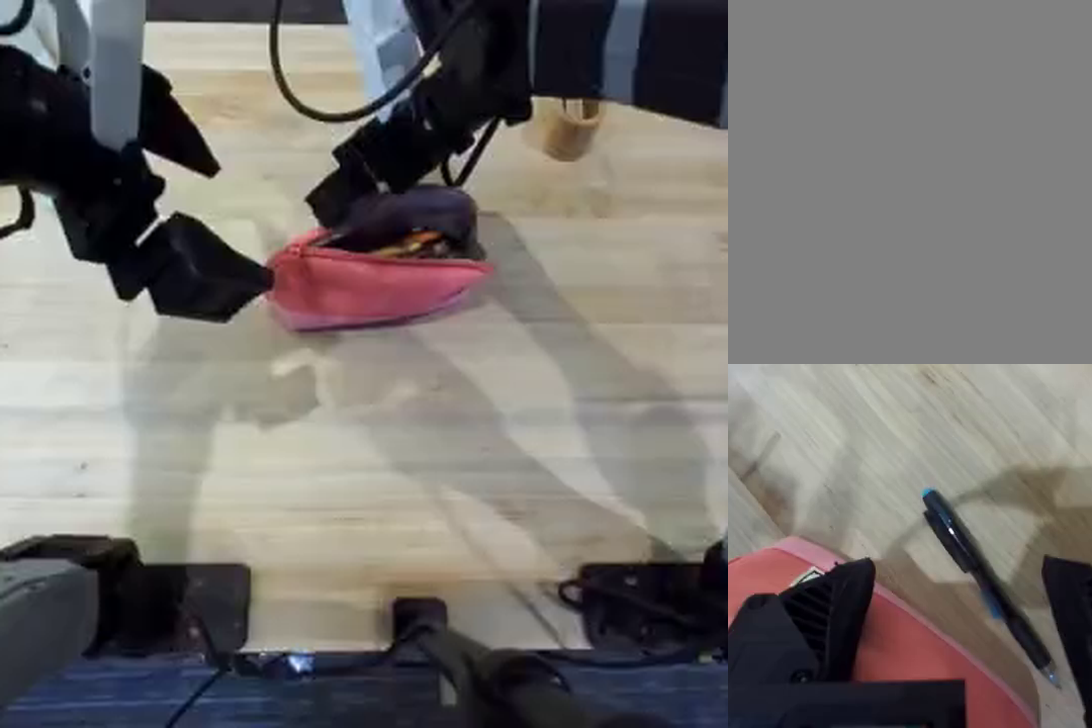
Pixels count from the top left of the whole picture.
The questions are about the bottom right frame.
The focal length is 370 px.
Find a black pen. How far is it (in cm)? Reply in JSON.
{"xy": [983, 581], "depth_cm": 22.9}
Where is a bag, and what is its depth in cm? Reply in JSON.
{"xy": [730, 597], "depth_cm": 20.1}
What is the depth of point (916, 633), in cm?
21.4
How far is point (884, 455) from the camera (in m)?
0.240
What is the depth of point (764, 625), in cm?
15.9
